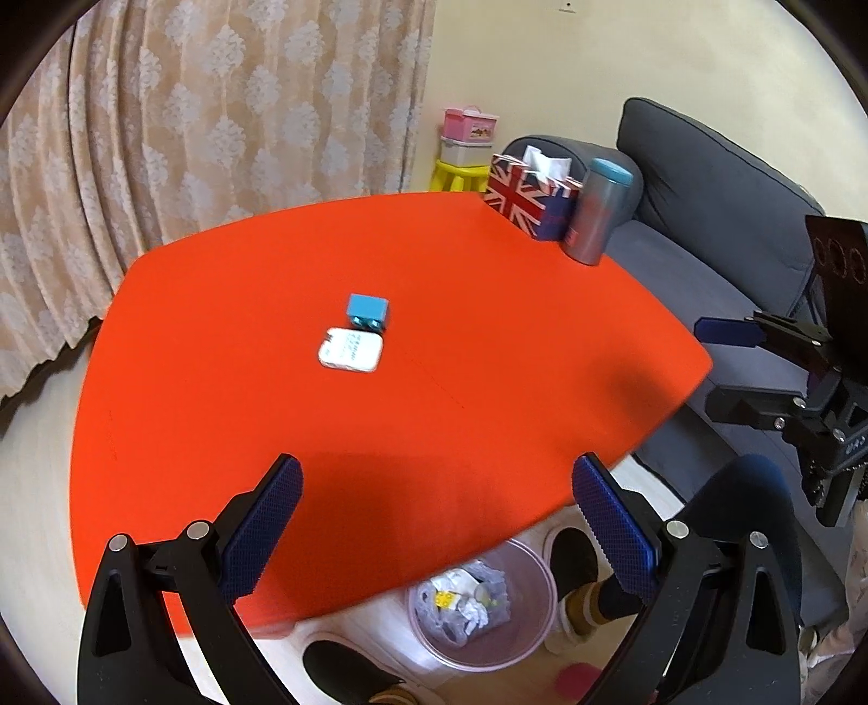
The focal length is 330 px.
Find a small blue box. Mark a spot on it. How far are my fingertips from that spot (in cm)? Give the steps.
Where the fingertips would meet: at (437, 454), depth ≈ 13.1 cm
Small blue box: at (366, 312), depth ≈ 26.9 cm
Ahead = object depth - fingertip depth = 26.9 - 13.1 = 13.8 cm
Right of the fingertips ≈ -5.9 cm
Down from the fingertips ≈ -8.0 cm
Total distance = √(ahead² + right² + down²) = √(13.8² + (-5.9)² + (-8.0)²) = 17.0 cm
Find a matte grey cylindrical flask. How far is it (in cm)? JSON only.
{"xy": [607, 182], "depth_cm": 35.7}
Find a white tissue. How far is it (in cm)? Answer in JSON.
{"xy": [547, 167], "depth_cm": 46.0}
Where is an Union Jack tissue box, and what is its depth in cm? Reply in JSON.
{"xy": [535, 204], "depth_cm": 44.7}
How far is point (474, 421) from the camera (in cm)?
24.6
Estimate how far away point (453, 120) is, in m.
1.198
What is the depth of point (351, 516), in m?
0.186
